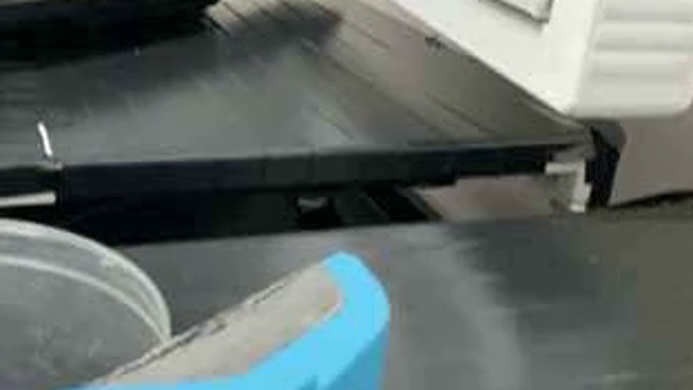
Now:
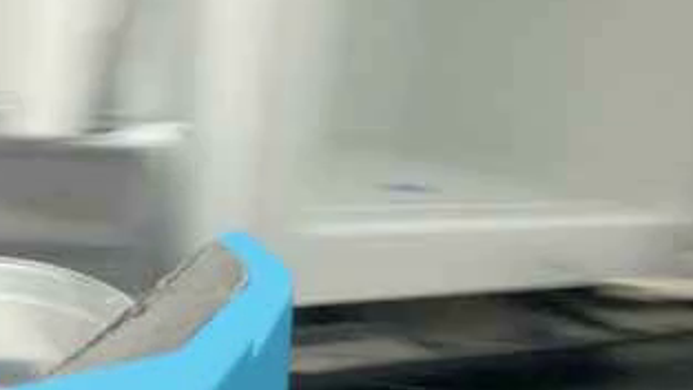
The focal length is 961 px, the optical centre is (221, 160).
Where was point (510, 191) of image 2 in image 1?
out of view
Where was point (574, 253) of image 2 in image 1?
out of view
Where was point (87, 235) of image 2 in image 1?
out of view
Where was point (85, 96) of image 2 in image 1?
out of view
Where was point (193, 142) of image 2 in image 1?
out of view
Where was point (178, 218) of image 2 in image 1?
out of view
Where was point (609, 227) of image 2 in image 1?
out of view
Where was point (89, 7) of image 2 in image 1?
out of view
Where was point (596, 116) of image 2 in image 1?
out of view
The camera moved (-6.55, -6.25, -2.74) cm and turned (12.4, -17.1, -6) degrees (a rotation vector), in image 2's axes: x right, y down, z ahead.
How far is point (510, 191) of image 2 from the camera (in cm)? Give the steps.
In image 1: out of view, so can't triangulate
Depth by eye ≈ 55.2 cm
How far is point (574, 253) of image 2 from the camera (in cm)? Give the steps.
In image 1: out of view, so can't triangulate
Depth by eye ≈ 49.3 cm
